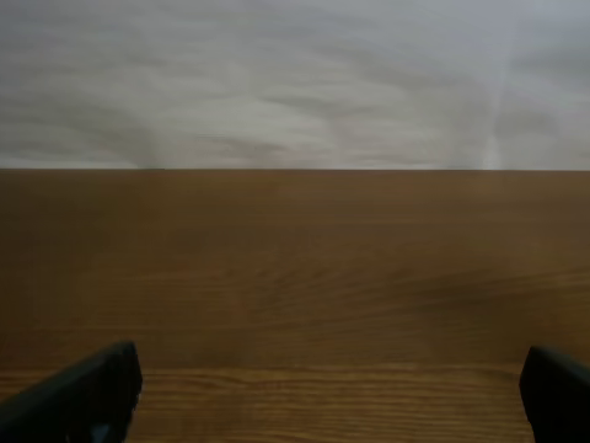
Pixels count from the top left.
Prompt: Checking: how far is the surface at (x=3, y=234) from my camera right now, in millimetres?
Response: It's roughly 492 millimetres from the lens.

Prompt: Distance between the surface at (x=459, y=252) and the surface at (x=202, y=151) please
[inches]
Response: About 16.2 inches, straight-line.

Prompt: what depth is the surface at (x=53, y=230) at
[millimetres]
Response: Roughly 497 millimetres from the viewpoint.

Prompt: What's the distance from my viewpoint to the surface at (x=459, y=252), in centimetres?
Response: I'd say 42.9 centimetres.

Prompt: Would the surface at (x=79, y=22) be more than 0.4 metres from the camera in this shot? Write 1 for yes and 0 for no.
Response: 1

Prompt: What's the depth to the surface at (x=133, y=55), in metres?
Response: Maybe 0.569 metres.

